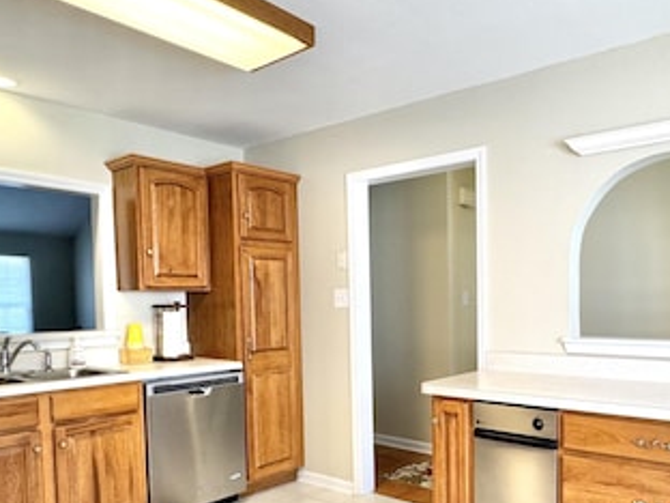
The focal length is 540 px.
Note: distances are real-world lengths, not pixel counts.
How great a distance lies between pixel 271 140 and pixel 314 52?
5.16 feet

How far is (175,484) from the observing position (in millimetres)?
3220

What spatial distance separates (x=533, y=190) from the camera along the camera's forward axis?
268 cm

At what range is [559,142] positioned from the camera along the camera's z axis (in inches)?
103

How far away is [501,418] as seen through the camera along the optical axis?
2088 mm

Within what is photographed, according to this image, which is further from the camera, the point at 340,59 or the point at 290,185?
the point at 290,185

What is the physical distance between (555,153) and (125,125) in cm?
279

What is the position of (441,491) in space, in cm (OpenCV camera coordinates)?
(49, 111, 230)

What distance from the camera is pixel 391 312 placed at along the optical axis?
4.90m

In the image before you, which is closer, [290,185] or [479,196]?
[479,196]

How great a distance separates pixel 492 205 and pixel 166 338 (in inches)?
91.2

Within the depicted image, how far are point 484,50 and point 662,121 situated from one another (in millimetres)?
894

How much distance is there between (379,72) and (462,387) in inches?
66.8

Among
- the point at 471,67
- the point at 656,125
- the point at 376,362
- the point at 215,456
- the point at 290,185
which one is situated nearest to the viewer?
the point at 656,125

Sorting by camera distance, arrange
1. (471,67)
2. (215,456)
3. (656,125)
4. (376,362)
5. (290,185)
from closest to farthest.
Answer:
(656,125) → (471,67) → (215,456) → (290,185) → (376,362)

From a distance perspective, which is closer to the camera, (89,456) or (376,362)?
(89,456)

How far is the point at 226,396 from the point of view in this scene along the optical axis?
11.4 ft

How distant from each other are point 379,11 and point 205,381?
229 cm

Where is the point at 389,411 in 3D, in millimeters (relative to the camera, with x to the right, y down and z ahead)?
(537, 1500, 4831)

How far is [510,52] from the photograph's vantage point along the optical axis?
2.61 m

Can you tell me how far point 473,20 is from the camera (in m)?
2.36

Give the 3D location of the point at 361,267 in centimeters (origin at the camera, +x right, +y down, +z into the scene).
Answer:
(22, 13, 362)

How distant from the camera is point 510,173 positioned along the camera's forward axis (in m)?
2.79
